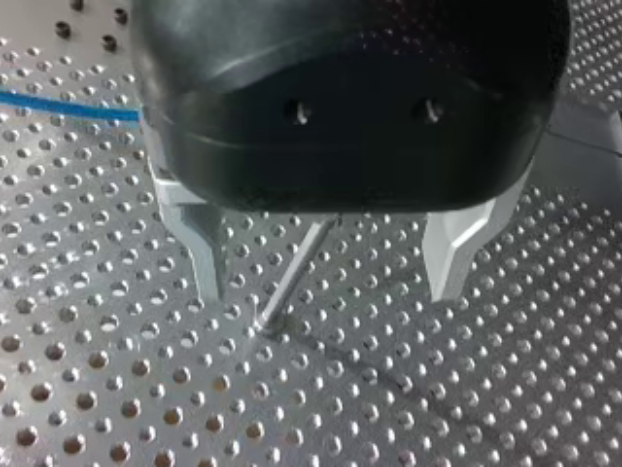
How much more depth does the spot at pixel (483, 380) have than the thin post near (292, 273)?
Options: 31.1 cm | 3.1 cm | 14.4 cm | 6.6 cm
6.6 cm
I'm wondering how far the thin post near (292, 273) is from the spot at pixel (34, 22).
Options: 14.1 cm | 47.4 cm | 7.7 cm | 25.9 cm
25.9 cm
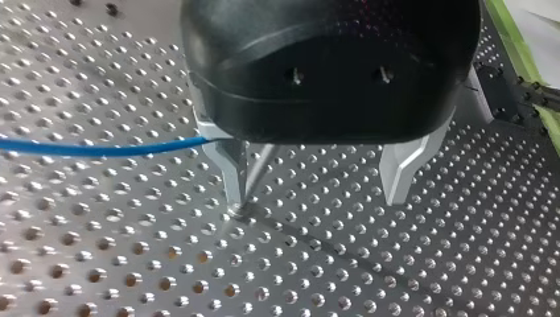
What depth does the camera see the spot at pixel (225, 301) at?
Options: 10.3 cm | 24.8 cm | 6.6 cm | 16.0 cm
24.8 cm
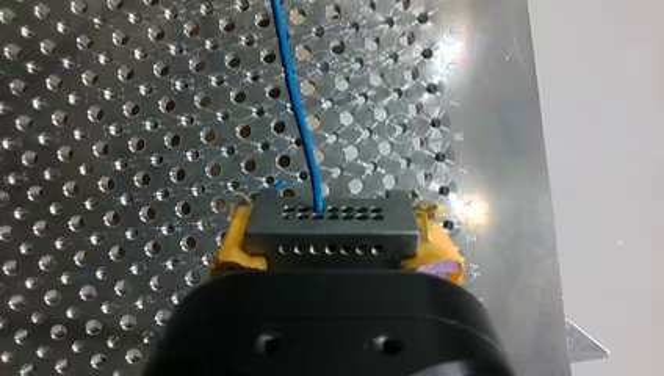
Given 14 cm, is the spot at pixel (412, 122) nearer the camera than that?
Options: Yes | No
No
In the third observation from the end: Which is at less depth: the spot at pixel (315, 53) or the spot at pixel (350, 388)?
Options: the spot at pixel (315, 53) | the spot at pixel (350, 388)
the spot at pixel (315, 53)
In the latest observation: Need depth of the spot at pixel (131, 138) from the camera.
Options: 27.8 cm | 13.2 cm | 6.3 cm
27.8 cm
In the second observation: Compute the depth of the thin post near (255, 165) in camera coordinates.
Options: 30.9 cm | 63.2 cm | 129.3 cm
30.9 cm
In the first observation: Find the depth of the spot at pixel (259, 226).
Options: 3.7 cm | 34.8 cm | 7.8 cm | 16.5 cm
34.8 cm
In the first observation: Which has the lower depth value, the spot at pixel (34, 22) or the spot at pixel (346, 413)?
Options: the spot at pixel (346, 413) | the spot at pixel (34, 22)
the spot at pixel (346, 413)
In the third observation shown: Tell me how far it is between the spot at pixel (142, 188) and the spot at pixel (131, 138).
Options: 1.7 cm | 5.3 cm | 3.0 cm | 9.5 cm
3.0 cm
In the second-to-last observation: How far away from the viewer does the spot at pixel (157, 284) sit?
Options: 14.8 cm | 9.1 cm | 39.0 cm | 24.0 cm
24.0 cm
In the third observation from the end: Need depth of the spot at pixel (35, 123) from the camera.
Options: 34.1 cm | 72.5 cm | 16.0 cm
34.1 cm
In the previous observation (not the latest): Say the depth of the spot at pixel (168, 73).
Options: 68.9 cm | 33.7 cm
33.7 cm
